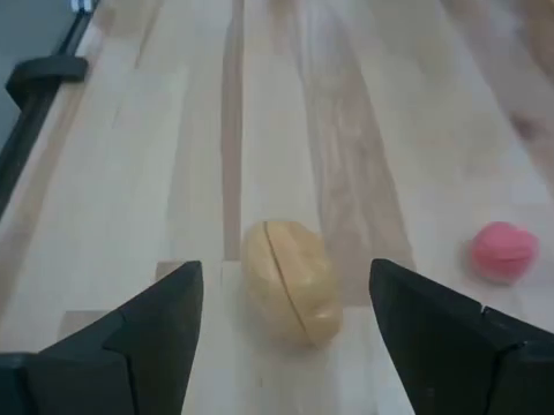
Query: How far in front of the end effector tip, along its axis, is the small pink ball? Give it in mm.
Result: 63 millimetres
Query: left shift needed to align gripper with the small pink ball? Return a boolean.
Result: false
